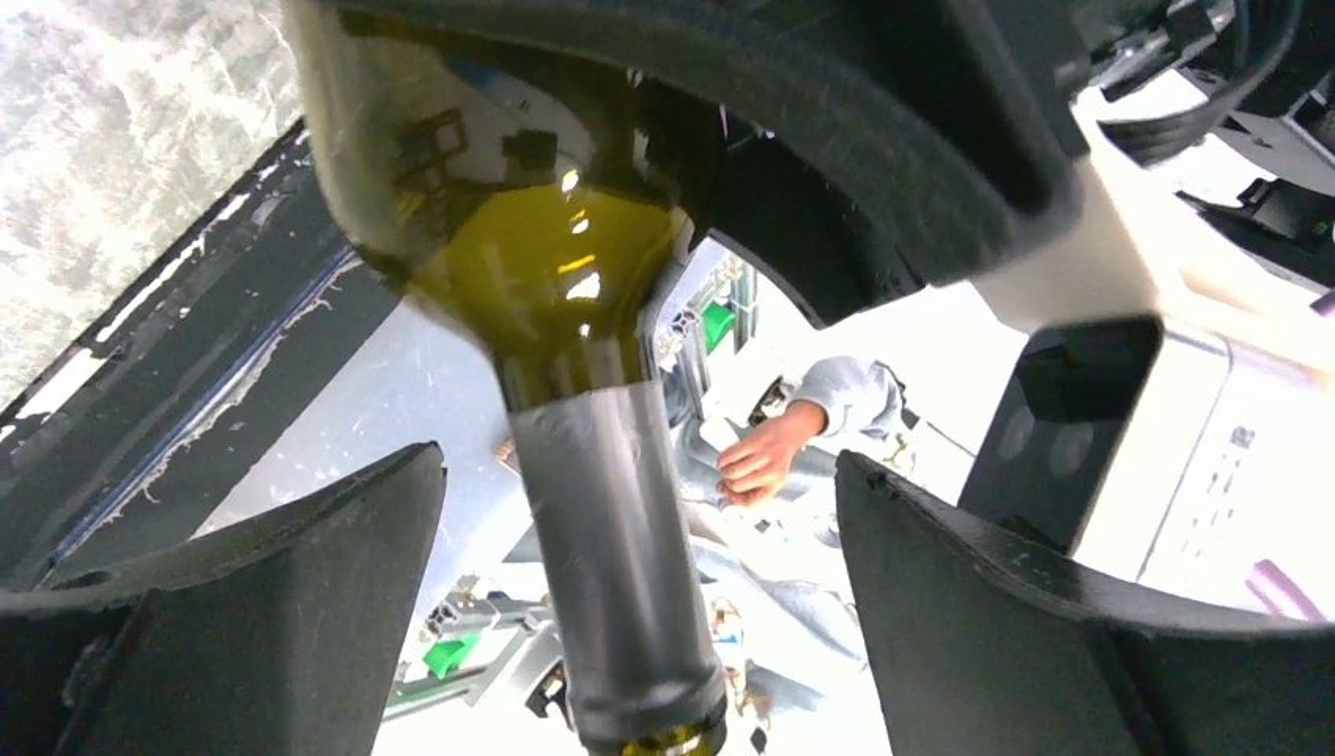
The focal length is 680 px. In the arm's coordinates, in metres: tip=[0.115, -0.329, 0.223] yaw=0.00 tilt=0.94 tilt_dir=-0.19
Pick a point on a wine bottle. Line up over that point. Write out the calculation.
Wine bottle: at (517, 161)
Spot straight below the gripper: (115, 85)
Offset right in the picture ≈ 0.003 m
Offset up in the picture ≈ 0.071 m (as if seen from straight overhead; perspective puts the point's pixel below the landing spot)
Picture right, in the arm's axes = (cos(yaw), sin(yaw)) = (cos(0.00), sin(0.00)) = (1.000, 0.000)
Picture up, in the arm's axes = (-sin(yaw), cos(yaw)) = (0.000, 1.000)
Move = offset right * picture right + offset up * picture up = 0.003 * (1.000, 0.000) + 0.071 * (0.000, 1.000) = (0.003, 0.071) m
Target = tip + move = (0.115, -0.329) + (0.003, 0.071) = (0.118, -0.258) m
Length of the move = sqrt(0.003^2 + 0.071^2) = 0.071 m
Lined up already (within 0.02 m)? 0.071 >= 0.02, so no
